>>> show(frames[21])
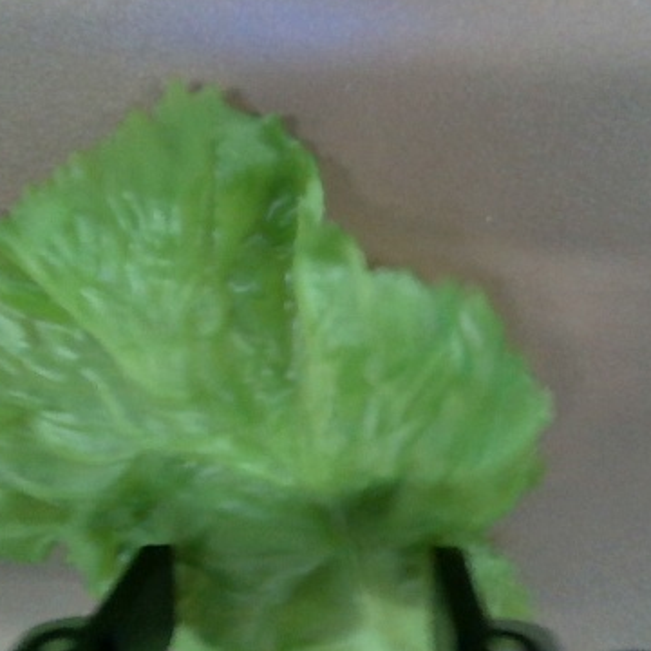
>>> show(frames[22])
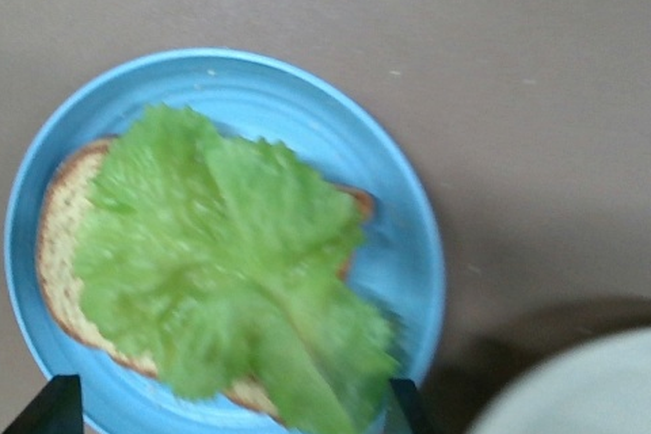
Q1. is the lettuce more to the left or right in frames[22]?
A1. left

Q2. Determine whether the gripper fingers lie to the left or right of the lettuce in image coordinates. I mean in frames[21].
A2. right

